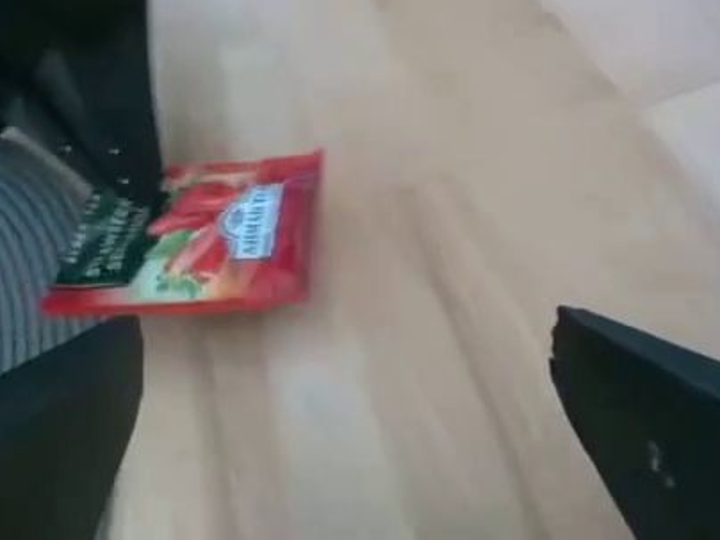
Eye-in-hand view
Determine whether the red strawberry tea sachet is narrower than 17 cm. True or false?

True

